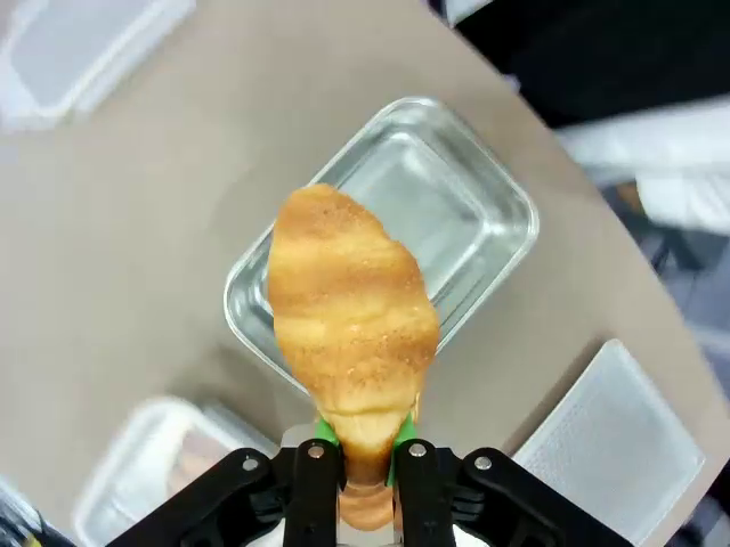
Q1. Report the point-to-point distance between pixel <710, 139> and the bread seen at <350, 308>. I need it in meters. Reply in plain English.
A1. Going straight from pixel <710, 139> to the bread seen at <350, 308> covers 0.346 m.

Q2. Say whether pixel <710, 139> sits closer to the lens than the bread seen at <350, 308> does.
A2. no

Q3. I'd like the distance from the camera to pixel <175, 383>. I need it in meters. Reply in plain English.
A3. Pixel <175, 383> sits 0.289 m from the camera.

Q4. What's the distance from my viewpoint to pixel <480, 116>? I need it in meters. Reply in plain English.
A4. The picture puts pixel <480, 116> at a depth of 0.292 m.

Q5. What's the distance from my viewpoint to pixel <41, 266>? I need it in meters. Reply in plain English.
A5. Pixel <41, 266> lies at roughly 0.262 m from the camera.

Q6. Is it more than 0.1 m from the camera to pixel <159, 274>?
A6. yes

